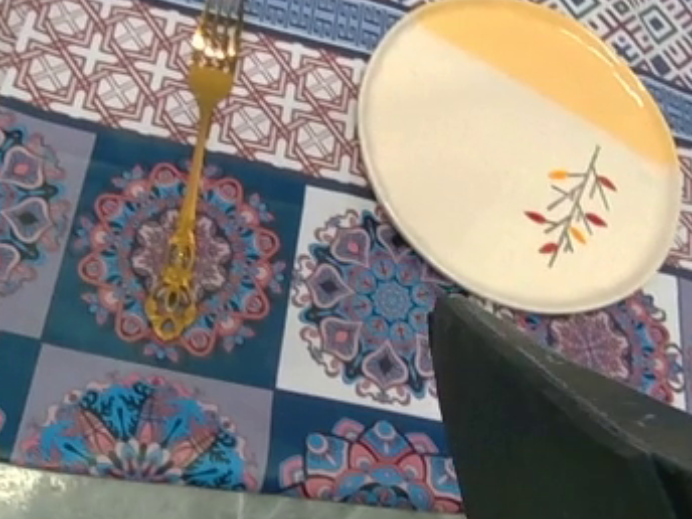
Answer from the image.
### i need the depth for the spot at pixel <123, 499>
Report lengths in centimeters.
35.8 cm

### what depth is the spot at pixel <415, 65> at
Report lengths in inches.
18.9 in

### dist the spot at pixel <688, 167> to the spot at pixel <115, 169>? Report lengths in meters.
0.360 m

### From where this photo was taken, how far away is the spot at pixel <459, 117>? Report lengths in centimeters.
47.9 cm

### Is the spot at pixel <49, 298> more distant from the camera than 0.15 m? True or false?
True

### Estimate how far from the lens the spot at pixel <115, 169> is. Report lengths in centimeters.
40.4 cm

